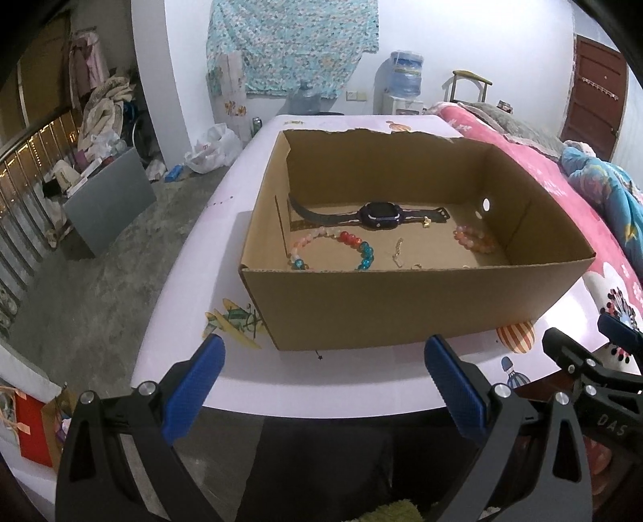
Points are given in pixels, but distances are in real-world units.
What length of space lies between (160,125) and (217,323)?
1.815 meters

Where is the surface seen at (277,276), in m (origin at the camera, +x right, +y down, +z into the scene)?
(-0.023, 0.003, 0.126)

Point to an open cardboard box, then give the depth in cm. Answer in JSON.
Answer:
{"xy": [401, 309], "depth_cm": 15.5}

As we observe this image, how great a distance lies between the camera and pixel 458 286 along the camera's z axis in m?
0.135

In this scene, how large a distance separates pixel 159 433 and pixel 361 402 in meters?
0.168

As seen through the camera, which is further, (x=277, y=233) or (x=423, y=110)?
(x=423, y=110)

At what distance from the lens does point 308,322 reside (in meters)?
0.166

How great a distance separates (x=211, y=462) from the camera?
0.463m

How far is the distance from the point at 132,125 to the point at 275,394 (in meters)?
2.150

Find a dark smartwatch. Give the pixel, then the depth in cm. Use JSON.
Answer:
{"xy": [380, 216], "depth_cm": 29.7}

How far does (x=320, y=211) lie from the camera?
1.082 feet

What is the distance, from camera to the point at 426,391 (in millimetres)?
180

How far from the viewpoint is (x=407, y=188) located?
1.046 ft

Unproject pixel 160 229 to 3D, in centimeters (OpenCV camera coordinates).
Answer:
(-84.9, -21.8, 109.2)

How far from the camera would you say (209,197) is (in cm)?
125.2

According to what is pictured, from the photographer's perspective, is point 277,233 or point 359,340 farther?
point 277,233

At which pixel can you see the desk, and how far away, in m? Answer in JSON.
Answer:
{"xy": [193, 261], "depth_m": 0.286}

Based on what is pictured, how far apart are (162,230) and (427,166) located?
1260mm

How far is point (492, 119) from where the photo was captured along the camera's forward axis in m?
0.571
